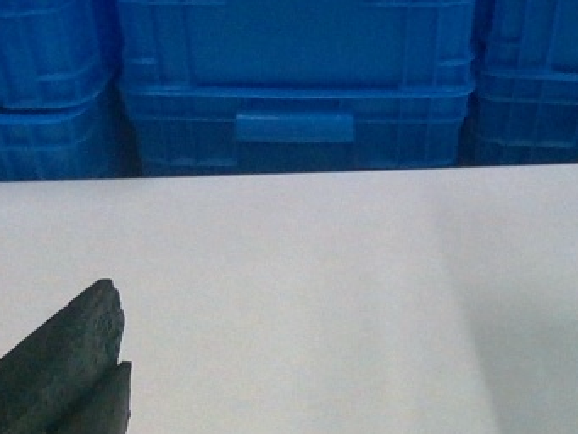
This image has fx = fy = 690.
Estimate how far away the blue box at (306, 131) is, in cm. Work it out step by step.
Actual span ~ 29.1 cm
Opposite edges: (136, 131), (458, 131)
Span in pixels = 458 - 136 = 322 px
Distance from the camera = focal length * actual span / span in pixels = 690 * 29.1 / 322 = 62.4 cm
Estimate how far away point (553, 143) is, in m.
0.675
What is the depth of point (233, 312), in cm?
44.7
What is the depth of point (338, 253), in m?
0.495
